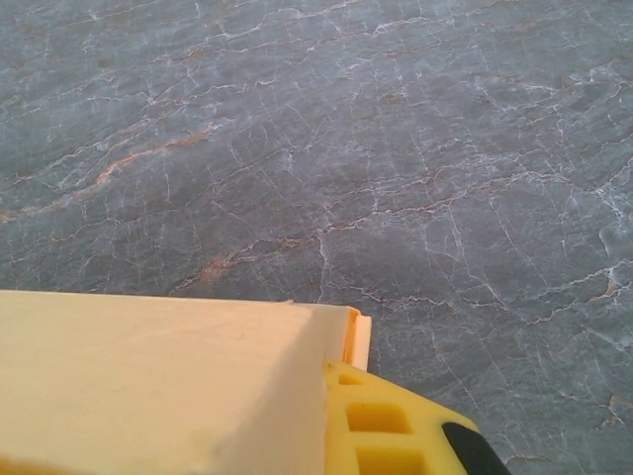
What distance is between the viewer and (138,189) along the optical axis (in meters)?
0.247

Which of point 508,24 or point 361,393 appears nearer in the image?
point 361,393

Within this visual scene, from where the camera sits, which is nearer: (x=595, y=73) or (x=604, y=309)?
(x=604, y=309)

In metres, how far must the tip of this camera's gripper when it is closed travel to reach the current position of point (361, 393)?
0.022

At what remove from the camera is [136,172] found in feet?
0.834

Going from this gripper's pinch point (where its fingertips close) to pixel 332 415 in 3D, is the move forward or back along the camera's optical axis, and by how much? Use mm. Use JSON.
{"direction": "back", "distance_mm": 27}

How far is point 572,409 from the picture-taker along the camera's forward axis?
157 mm

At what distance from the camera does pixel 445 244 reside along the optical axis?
0.648ft

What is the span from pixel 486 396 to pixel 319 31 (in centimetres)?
26.4

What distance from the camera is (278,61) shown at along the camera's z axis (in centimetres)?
28.1

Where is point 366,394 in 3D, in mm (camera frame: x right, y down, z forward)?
(9, 30, 73)

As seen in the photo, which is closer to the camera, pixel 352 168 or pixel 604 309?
pixel 604 309

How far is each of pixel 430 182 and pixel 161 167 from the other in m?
0.170

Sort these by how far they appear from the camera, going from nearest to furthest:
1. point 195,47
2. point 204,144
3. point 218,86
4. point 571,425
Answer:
point 571,425 → point 204,144 → point 218,86 → point 195,47

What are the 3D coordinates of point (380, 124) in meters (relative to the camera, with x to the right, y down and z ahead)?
(0.037, -0.068, 0.240)

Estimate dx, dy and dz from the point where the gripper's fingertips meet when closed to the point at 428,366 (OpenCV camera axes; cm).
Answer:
(4.8, 2.4, 8.0)

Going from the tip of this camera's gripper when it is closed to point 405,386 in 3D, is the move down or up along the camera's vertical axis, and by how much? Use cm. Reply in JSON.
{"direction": "down", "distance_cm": 3.2}

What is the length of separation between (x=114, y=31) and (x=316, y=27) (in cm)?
18.2

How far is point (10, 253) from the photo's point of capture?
24.1 centimetres

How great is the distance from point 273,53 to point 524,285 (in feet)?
0.755

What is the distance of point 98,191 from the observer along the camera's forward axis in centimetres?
25.3

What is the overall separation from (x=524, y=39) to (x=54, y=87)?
1.166 feet

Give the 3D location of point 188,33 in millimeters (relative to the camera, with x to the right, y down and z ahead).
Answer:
(-108, -165, 314)

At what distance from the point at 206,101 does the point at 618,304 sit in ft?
0.885

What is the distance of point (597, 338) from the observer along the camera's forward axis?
16.7 cm

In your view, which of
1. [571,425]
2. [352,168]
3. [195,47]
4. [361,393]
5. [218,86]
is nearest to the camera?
[361,393]

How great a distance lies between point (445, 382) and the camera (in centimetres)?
16.9
